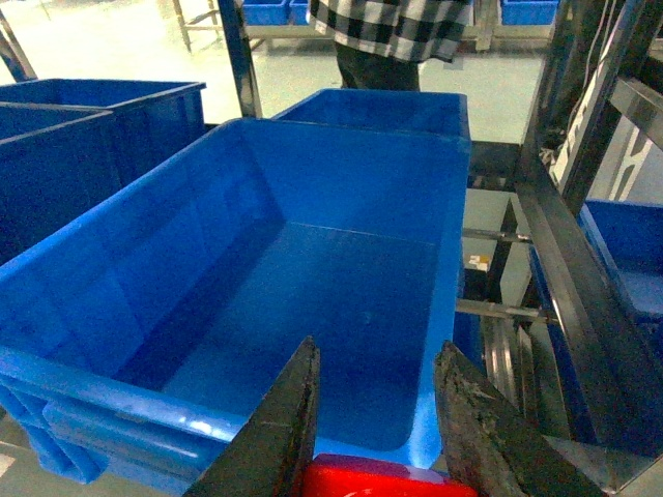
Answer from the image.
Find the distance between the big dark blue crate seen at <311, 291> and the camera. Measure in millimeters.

538 millimeters

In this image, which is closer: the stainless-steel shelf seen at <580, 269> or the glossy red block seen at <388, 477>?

the glossy red block

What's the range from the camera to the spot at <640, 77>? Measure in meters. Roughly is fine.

0.75 meters

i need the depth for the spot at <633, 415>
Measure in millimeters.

372 millimeters

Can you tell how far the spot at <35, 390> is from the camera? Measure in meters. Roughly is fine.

0.25 meters

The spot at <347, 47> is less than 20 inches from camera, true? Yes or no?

no

